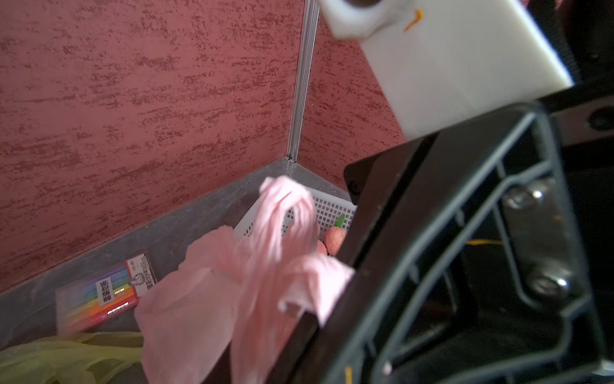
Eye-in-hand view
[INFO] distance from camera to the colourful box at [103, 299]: 36.6 centimetres
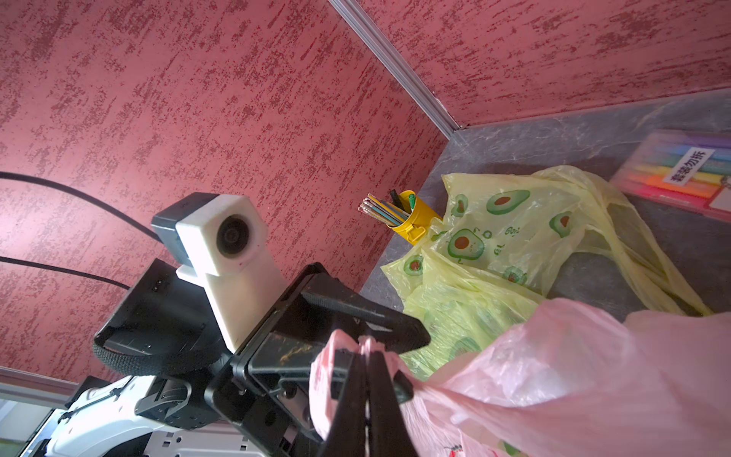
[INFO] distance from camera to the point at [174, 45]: 51.3 centimetres
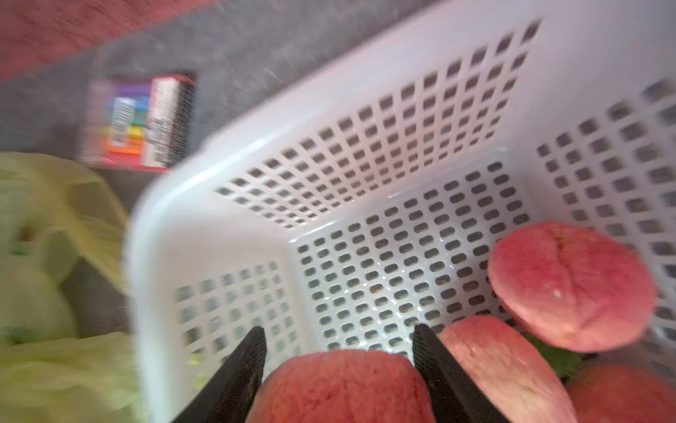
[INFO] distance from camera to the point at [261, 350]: 9.6 centimetres
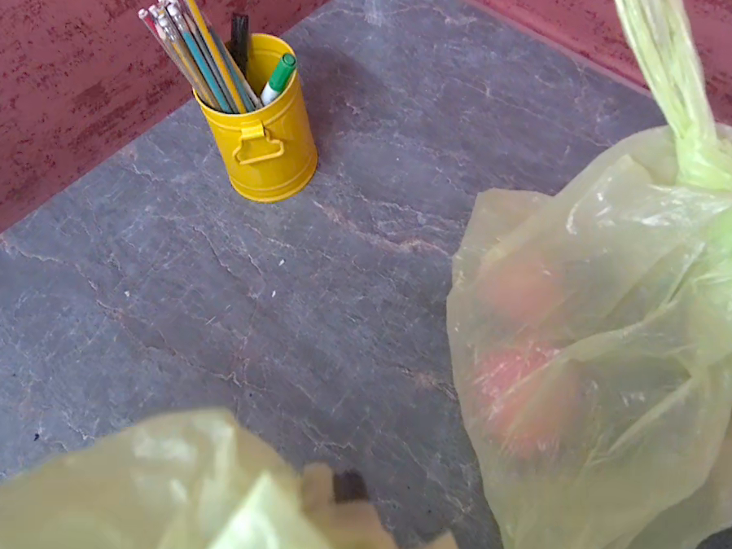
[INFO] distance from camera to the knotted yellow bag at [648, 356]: 28.2 centimetres
